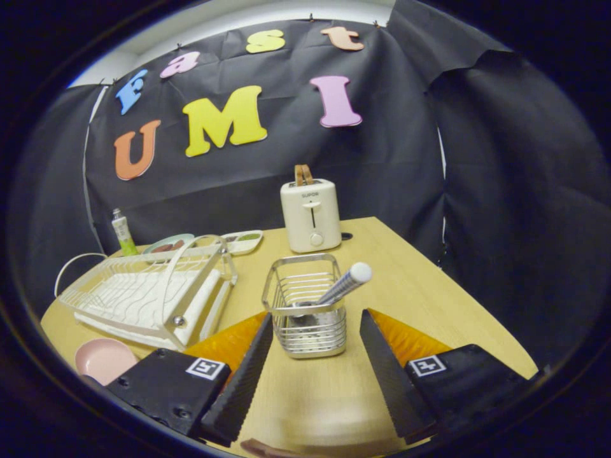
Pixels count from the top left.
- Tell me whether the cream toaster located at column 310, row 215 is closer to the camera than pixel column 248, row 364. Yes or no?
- no
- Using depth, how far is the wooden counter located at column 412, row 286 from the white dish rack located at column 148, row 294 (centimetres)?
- In the real scene, the wooden counter located at column 412, row 286 and the white dish rack located at column 148, row 294 are separated by 50.2 centimetres, point to point.
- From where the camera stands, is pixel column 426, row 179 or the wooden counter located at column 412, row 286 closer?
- Looking at pixel column 426, row 179 and the wooden counter located at column 412, row 286, what sits nearer the lens is the wooden counter located at column 412, row 286.
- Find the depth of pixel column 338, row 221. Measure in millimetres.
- The z-distance from the camera to pixel column 338, row 221 is 461 millimetres.
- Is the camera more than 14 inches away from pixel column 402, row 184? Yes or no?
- yes
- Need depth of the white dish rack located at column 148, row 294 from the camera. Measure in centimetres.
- The white dish rack located at column 148, row 294 is at a depth of 31.1 centimetres.
